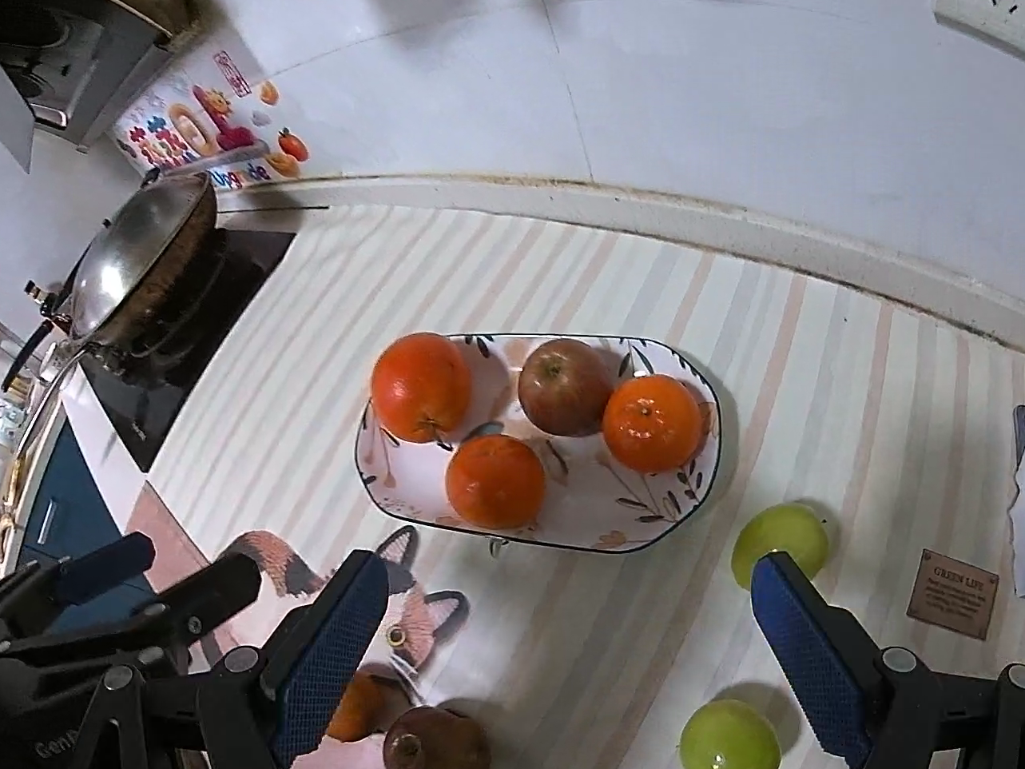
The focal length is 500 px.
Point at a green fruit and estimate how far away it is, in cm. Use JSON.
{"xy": [729, 749], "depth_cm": 20.8}
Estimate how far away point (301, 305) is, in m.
0.516
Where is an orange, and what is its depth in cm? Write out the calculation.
Location: (653, 428)
Opposite edges: (602, 424), (702, 424)
Apparent size = 702 - 602 = 100 px
Physical size ~ 6.2 cm
Depth = focal length * physical size / apparent size = 500 * 6.2 / 100 = 31.0 cm
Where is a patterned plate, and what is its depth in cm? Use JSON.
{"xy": [604, 507], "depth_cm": 32.3}
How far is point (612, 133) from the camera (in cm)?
35.9
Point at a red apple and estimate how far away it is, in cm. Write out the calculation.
Location: (564, 380)
Opposite edges: (549, 432), (580, 341)
Apparent size = sqrt((580 - 549)**2 + (432 - 341)**2) = 96 px
Physical size ~ 6.3 cm
Depth = focal length * physical size / apparent size = 500 * 6.3 / 96 = 32.8 cm
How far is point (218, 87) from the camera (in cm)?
43.6
